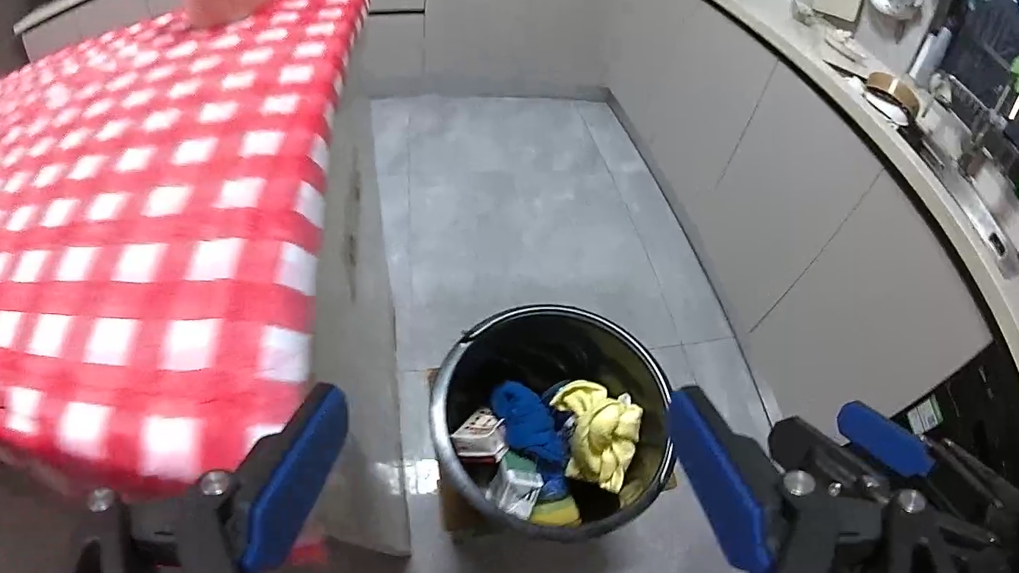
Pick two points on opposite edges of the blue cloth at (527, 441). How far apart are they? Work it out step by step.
Real size ≈ 5.9 cm
Edges: (512, 449), (556, 429)
Size in pixels = √((556 - 512)² + (449 - 429)²) = 48 px
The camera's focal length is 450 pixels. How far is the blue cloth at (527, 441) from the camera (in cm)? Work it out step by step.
Distance from the camera = focal length · real size / size in pixels = 450 · 5.9 / 48 = 55.3 cm
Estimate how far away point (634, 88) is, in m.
1.787
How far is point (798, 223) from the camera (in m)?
0.992
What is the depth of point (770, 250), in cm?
111.7
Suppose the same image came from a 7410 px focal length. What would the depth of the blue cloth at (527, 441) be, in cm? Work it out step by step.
Distance from the camera = focal length · real size / size in pixels = 7410 · 5.9 / 48 = 910.8 cm
